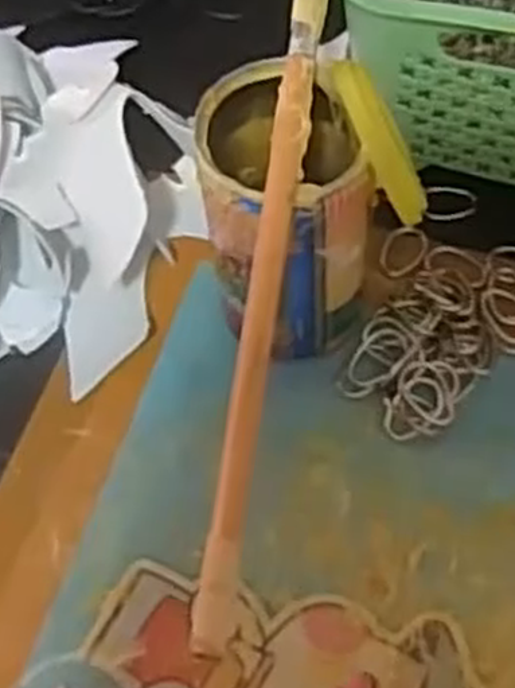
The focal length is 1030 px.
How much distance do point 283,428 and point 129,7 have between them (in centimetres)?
26.2

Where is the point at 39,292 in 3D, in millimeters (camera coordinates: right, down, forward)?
(-99, -24, 472)

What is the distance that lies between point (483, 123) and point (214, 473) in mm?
185

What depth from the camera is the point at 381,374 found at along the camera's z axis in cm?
44.0

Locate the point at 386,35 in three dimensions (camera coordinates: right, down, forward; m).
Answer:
(0.057, -0.136, 0.442)

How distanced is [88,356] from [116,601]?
0.105m

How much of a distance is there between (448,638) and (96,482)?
152 millimetres

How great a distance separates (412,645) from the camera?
0.392 meters

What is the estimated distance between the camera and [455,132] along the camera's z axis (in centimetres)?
44.5

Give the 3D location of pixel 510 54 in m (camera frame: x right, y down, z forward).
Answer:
(0.120, -0.137, 0.473)

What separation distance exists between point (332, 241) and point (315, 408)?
0.089 m

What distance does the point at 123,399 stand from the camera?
0.444 meters

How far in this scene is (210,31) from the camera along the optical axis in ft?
1.732

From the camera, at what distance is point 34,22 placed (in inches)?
21.78

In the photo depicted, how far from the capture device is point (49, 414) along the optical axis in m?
0.443

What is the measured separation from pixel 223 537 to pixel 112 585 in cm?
13.9

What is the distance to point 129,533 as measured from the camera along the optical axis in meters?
0.414

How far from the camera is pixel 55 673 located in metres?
0.394
